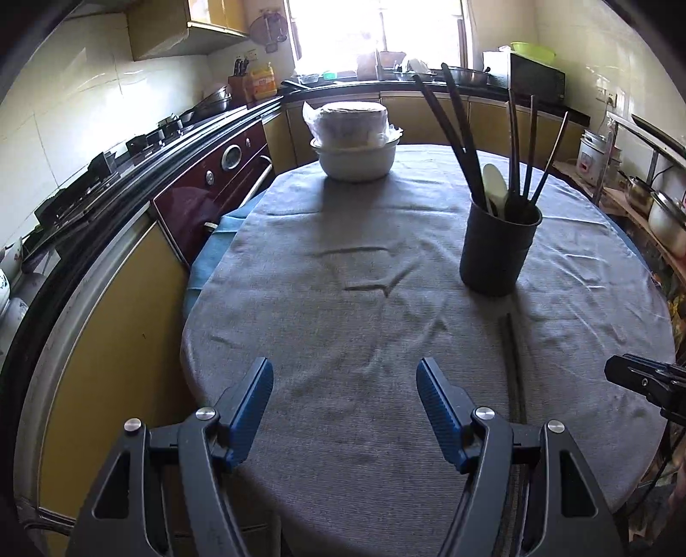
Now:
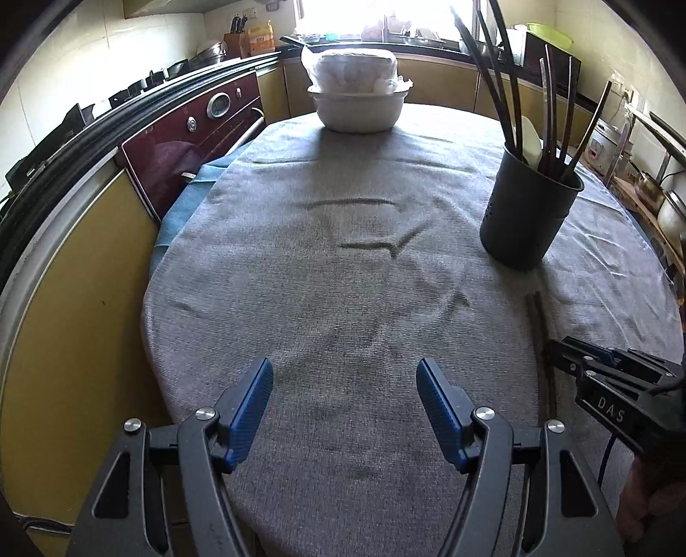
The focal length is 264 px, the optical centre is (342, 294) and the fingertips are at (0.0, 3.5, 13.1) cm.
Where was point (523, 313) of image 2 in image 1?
[495, 333]
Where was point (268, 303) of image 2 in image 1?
[288, 335]
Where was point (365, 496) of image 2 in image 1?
[366, 477]
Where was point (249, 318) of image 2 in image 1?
[274, 347]
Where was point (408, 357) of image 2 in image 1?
[397, 372]
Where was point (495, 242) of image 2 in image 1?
[470, 276]
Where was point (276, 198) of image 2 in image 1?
[290, 248]
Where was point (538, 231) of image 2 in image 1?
[504, 264]
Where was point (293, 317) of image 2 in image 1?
[309, 346]
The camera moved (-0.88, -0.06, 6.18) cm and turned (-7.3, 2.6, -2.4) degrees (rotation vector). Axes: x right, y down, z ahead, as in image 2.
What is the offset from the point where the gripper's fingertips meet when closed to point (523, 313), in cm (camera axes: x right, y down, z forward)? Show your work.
In image 1: (495, 333)
Lens distortion: too large to triangulate
Estimated depth ≈ 18.7 cm
Right of the camera ≈ 15.5 cm
Down from the camera ≈ 1.7 cm
From the fingertips = (right, down, depth) - fingertips = (15.5, 1.7, 18.7) - (0.0, 3.5, 13.1) = (15.5, -1.8, 5.6) cm
Between the fingers? no
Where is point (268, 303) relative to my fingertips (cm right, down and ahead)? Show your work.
In image 1: (288, 335)
Lens distortion: small
With the camera's turn undone = (288, 335) rotated by (7.3, -2.6, 2.4) degrees = (275, 299)
Shift in x = 275 - 268 = 7 px, too small to triangulate
Estimated depth ≈ 20.8 cm
Right of the camera ≈ -6.0 cm
Down from the camera ≈ 0.7 cm
From the fingertips = (right, down, depth) - fingertips = (-6.0, 0.7, 20.8) - (0.0, 3.5, 13.1) = (-6.0, -2.8, 7.7) cm
Between the fingers? no
